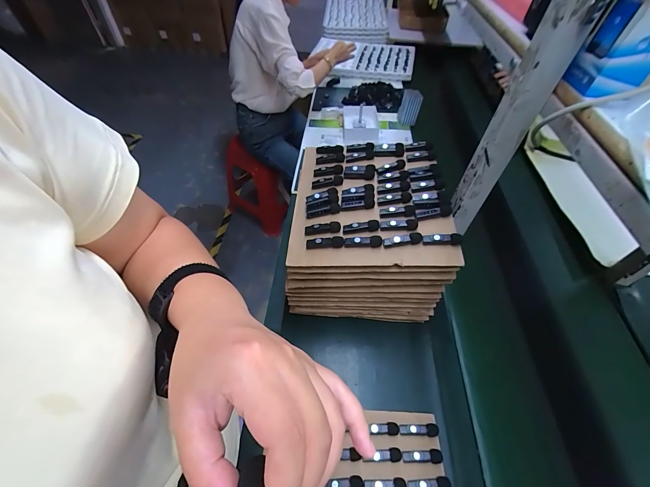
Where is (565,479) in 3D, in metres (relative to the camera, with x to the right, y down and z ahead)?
(0.470, 0.461, 0.578)

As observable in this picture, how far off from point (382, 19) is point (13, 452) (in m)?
2.013

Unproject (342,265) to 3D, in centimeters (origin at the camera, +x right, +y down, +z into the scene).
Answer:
(3.0, 3.7, 50.2)

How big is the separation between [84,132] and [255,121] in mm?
1107

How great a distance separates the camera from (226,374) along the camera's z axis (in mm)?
145

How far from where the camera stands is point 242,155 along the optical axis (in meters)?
1.519

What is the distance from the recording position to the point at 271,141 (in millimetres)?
1358

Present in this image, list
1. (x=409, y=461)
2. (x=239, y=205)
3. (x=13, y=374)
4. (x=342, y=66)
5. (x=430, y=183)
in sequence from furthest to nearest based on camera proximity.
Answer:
1. (x=239, y=205)
2. (x=342, y=66)
3. (x=430, y=183)
4. (x=409, y=461)
5. (x=13, y=374)

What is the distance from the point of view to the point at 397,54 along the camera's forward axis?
1406mm

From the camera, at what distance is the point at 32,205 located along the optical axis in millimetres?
166

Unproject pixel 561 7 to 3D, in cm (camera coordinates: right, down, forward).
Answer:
(25.5, -25.5, 31.9)

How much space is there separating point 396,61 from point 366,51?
8.38 inches

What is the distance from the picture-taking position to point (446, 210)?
1.725ft

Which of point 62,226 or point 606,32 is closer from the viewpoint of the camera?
point 62,226

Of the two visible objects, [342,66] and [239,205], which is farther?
[239,205]

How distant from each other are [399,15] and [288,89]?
41.46 inches

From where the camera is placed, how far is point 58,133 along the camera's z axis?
0.201 m

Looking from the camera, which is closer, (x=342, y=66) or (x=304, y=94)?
(x=304, y=94)

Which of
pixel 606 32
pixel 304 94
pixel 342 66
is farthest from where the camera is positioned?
pixel 342 66

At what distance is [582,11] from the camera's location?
307 millimetres

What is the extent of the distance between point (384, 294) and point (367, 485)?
30.3cm

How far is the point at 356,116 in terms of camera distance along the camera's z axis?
3.722 feet

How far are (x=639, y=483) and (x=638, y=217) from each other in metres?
0.610
